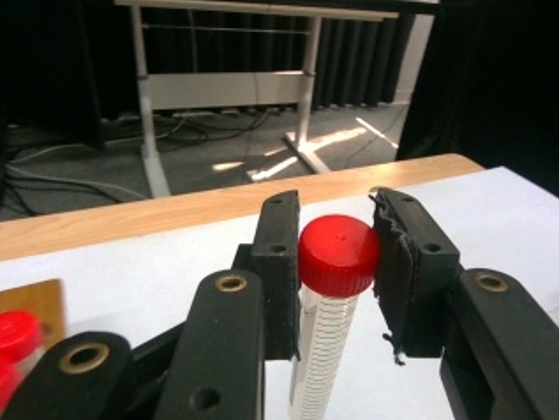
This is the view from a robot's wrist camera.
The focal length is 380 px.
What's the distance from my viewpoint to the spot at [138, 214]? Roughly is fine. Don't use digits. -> Forty-eight centimetres.
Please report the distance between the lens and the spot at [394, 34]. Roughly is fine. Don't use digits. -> Two hundred thirty-eight centimetres.
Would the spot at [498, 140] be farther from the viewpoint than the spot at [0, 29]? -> No.
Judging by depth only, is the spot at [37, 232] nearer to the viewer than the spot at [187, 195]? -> Yes.
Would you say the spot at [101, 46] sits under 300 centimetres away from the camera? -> Yes.
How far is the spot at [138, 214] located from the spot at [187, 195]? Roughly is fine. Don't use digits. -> Seven centimetres.
